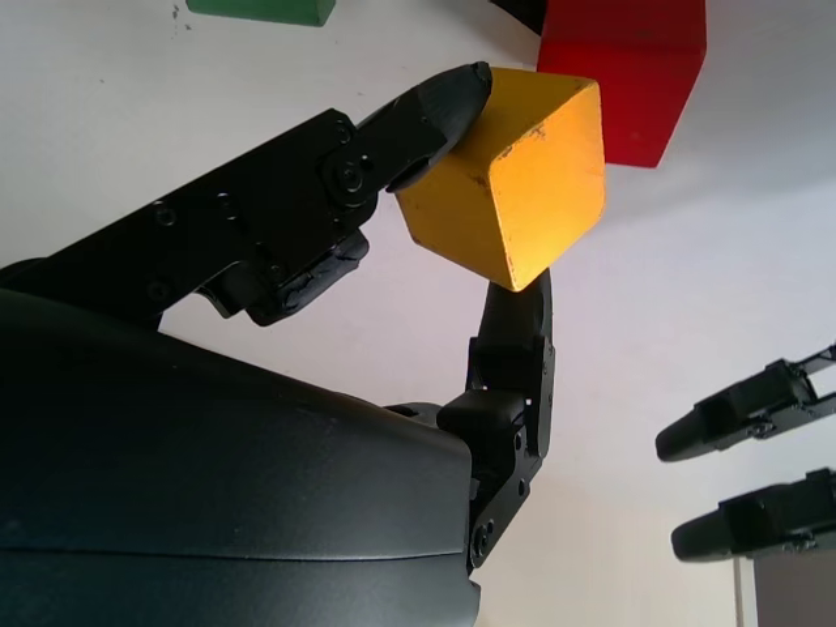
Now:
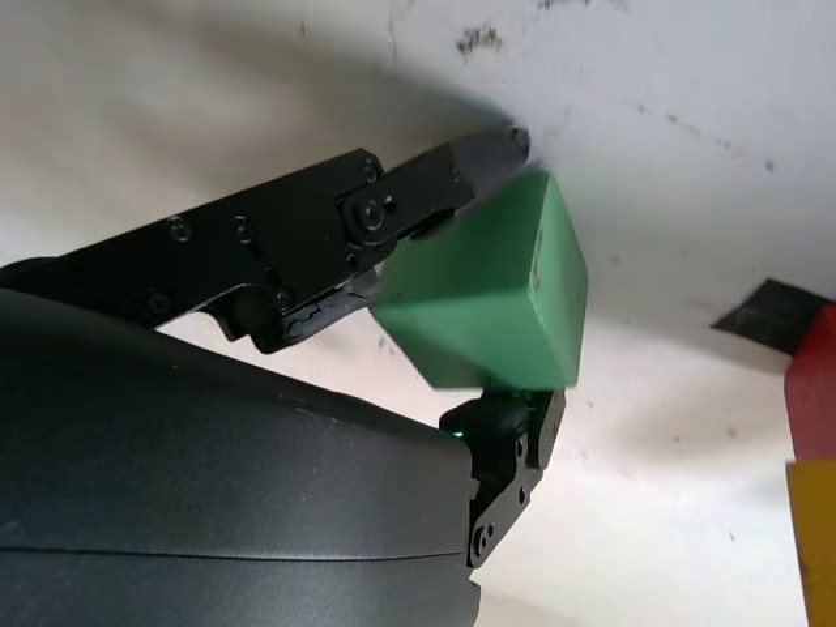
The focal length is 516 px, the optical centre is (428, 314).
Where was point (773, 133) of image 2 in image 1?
out of view
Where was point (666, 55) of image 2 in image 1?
out of view
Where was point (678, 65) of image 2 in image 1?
out of view
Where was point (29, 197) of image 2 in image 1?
out of view
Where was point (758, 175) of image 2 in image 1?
out of view
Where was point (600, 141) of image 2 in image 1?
out of view
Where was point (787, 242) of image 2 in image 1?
out of view
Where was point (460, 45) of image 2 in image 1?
out of view
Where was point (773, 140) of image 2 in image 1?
out of view
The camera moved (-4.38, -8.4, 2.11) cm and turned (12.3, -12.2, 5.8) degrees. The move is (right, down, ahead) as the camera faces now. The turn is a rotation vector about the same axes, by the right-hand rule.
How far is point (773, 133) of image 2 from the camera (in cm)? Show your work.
Same point in image 1: out of view, so can't triangulate
Depth by eye ≈ 12.6 cm
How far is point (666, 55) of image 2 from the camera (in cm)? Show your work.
Same point in image 1: out of view, so can't triangulate
Depth by eye ≈ 11.9 cm
